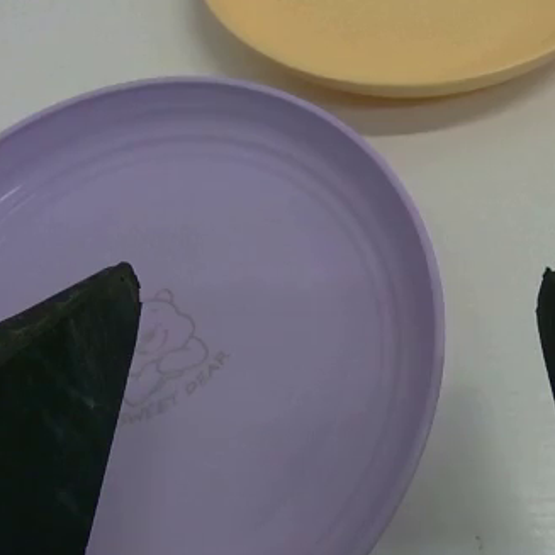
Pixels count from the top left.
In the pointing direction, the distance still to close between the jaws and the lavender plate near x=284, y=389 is 9 millimetres.
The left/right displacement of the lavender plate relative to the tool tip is 21 millimetres left.
